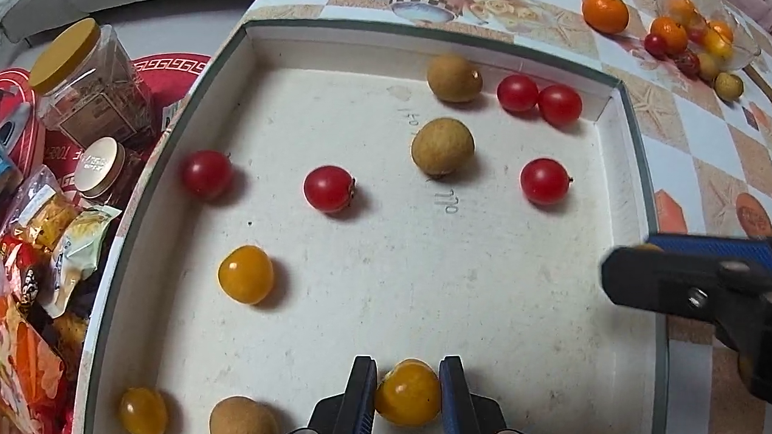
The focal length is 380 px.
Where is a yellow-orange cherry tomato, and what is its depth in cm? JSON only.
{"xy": [408, 392], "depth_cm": 10.9}
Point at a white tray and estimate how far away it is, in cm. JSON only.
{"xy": [624, 160], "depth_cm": 15.8}
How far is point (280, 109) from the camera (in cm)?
17.4
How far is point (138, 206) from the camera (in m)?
0.118
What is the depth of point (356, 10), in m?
0.210
